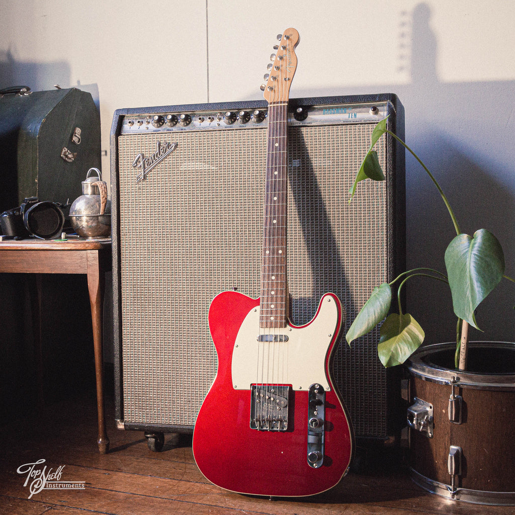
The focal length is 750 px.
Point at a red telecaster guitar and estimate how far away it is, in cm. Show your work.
Pixel: (272, 356)
Edges: (272, 493), (290, 28)
Apparent size = √((290 - 272)² + (493 - 28)²) = 465 px
True size ≈ 93.2 cm
Depth = focal length · true size / apparent size = 750 · 93.2 / 465 = 150.3 cm
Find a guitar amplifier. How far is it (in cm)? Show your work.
Pixel: (221, 243)
Edges: (115, 416), (381, 94)
Apparent size = √((381 - 115)² + (416 - 94)²) = 418 px
True size ≈ 90.9 cm
Depth = focal length · true size / apparent size = 750 · 90.9 / 418 = 163.1 cm
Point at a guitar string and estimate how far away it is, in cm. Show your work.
Pixel: (272, 248)
Edges: (266, 421), (281, 38)
Apparent size = √((281 - 266)² + (421 - 38)²) = 383 px
True size ≈ 79.5 cm
Depth = focal length · true size / apparent size = 750 · 79.5 / 383 = 155.7 cm
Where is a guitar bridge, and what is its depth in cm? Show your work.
Pixel: (269, 407)
Edges: (268, 430), (270, 384)
Apparent size = √((270 - 268)² + (430 - 384)²) = 46 px
True size ≈ 9.1 cm
Depth = focal length · true size / apparent size = 750 · 9.1 / 46 = 148.4 cm
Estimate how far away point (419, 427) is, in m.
1.51
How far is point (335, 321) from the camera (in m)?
1.47
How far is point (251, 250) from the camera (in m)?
1.61
